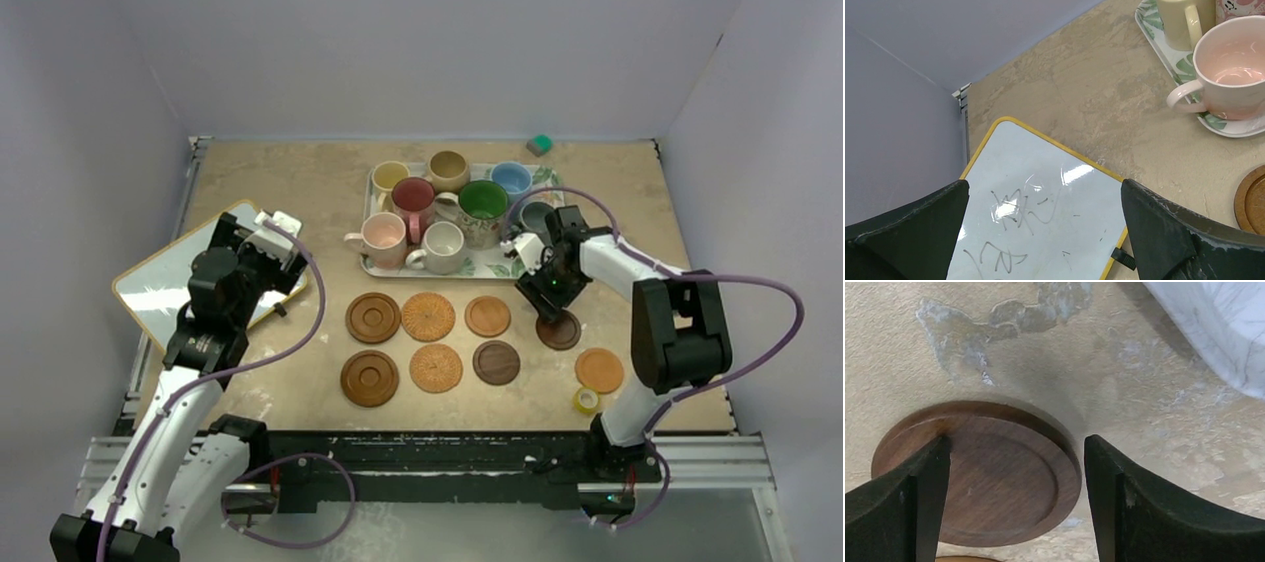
Where does the dark brown coaster at (983, 475) sit laterally compared with the fingertips?
Answer:
0.014m left
What's the camera's distance to the dark brown coaster at (983, 475)?
(A) 0.162m
(B) 0.041m
(C) 0.081m
(D) 0.020m
Answer:
(A)
